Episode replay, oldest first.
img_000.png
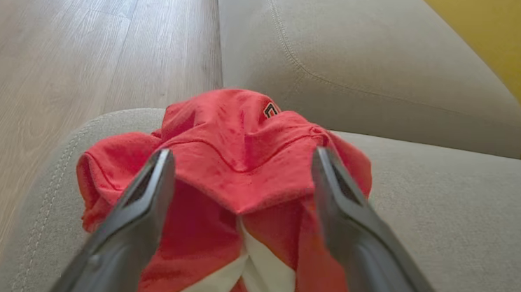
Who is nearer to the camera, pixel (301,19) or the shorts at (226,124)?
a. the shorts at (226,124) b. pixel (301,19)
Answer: a
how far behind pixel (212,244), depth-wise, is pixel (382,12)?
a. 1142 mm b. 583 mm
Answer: b
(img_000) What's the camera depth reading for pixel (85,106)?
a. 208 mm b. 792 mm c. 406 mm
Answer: b
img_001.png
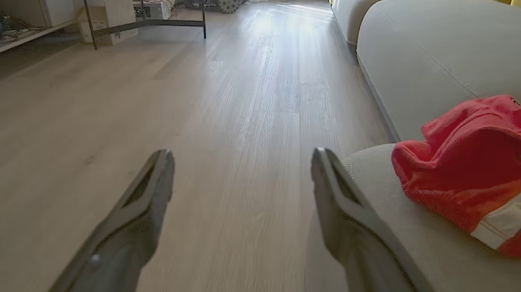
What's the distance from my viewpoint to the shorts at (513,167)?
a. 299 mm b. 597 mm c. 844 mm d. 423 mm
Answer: a
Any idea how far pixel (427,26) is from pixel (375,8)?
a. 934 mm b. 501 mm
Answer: b
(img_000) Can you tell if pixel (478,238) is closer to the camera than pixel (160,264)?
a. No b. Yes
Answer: a
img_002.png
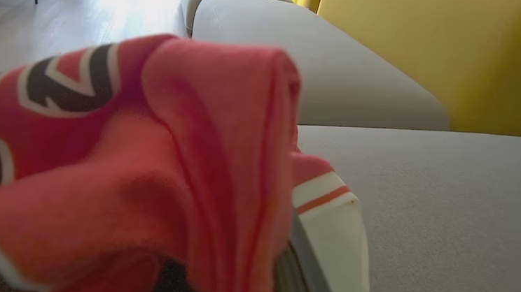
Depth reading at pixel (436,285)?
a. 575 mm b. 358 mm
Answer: b
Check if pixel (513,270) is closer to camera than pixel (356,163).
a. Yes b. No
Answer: a
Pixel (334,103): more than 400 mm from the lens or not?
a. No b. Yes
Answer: b
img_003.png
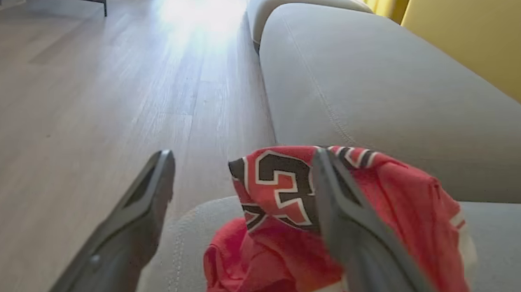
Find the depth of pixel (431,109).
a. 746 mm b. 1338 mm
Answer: a
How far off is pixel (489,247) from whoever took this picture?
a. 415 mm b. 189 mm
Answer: a
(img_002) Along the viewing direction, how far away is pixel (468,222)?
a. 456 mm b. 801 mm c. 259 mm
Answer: a
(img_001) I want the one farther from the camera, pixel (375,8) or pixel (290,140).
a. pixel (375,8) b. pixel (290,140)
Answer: a
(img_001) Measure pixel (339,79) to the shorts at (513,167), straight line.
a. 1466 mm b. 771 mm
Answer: a
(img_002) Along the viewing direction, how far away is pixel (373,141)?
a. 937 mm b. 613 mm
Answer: b
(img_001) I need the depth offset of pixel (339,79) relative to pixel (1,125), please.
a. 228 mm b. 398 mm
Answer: b
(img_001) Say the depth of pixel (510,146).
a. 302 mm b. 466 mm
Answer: a
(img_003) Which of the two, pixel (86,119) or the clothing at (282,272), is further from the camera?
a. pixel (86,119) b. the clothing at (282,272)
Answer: a
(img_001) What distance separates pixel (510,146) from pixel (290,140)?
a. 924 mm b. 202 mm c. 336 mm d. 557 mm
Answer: a
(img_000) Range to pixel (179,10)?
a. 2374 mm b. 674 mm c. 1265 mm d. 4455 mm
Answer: c
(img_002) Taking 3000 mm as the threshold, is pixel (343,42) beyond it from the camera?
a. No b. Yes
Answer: a
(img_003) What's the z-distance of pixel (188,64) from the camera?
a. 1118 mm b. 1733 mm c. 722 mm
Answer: b
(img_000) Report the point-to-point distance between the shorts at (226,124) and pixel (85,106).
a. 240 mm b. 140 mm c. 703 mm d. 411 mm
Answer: c
